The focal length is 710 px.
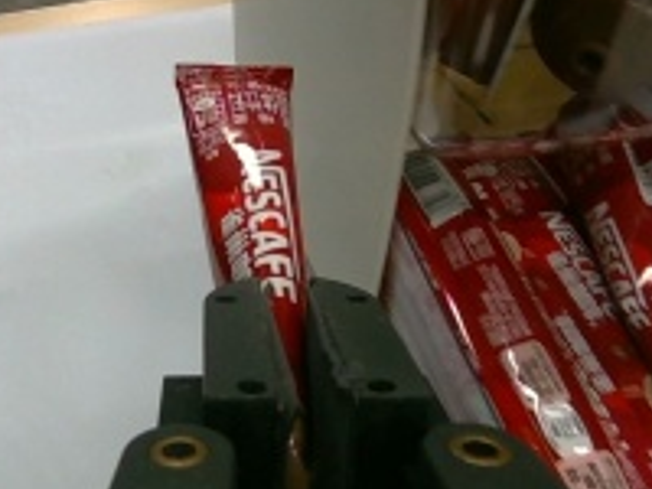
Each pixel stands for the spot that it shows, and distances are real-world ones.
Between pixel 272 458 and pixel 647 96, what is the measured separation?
132 mm

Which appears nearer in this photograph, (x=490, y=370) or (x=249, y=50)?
(x=490, y=370)

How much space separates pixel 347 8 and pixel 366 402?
128mm

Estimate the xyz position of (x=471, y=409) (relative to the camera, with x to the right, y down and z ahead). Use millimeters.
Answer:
(33, 39, 170)

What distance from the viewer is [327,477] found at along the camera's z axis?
0.085 meters

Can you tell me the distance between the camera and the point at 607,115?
0.577 feet

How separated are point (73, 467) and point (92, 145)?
180 millimetres

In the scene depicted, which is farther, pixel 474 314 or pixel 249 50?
pixel 249 50

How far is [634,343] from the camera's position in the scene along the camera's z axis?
198 mm

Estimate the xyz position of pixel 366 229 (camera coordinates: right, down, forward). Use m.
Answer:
(0.010, -0.004, 0.197)

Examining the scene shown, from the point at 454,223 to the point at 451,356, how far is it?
42 mm

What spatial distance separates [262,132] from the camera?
14.1cm

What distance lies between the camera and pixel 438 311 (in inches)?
7.03

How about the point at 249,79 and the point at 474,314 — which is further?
the point at 474,314

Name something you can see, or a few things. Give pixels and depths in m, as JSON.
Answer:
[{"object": "red stick", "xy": [246, 190], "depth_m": 0.128}]

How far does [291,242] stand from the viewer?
12.1 centimetres

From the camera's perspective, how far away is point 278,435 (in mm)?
77

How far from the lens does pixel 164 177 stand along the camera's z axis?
32.5 centimetres
